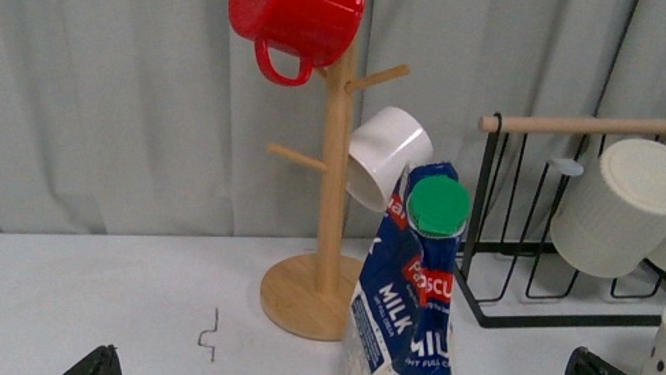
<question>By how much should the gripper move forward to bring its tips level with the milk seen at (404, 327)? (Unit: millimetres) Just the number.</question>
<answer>170</answer>
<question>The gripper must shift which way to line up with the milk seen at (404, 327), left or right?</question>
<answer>right</answer>
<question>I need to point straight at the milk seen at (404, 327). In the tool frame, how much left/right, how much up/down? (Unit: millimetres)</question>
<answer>right 61, down 134</answer>
